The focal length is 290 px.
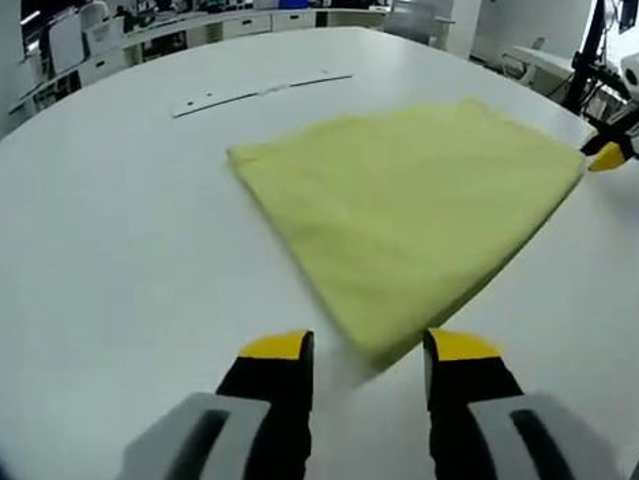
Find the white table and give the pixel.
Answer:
(79, 259)

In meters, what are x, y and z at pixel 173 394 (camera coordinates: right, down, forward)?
(-0.080, 0.082, 0.122)

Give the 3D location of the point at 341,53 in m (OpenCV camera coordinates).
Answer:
(0.035, -0.407, 0.538)

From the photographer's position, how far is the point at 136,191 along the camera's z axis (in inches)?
9.16

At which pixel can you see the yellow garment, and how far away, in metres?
[413,207], 0.200 metres

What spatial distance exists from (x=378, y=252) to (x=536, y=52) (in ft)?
8.258

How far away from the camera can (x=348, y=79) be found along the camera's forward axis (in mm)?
411

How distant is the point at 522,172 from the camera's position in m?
0.237

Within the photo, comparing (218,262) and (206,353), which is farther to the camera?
(218,262)

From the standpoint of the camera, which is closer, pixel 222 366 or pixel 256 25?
pixel 222 366

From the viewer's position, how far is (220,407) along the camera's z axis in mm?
68

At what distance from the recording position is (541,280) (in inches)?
6.13

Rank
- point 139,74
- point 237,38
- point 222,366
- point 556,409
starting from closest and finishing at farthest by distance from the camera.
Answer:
point 556,409 < point 222,366 < point 139,74 < point 237,38

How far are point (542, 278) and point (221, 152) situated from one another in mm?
302

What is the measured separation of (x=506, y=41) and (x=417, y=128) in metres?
4.901

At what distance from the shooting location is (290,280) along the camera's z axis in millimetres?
170

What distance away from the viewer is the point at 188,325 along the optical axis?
0.150 metres

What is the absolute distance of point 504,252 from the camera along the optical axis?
17.2cm

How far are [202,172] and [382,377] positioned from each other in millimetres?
222
